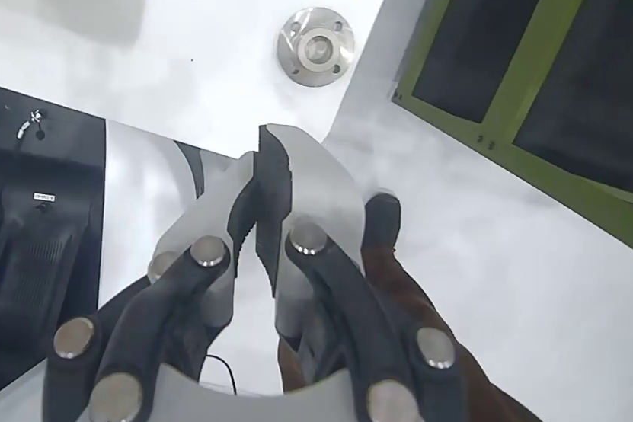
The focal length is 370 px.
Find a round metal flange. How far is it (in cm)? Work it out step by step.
Location: (315, 43)
Edges: (315, 7), (315, 86)
Size in pixels = 86 - 7 = 79 px
Physical size: about 5.6 cm
Depth = focal length * physical size / size in pixels = 370 * 5.6 / 79 = 26.2 cm
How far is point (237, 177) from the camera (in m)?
0.116
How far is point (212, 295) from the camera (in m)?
0.085
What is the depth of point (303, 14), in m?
0.261
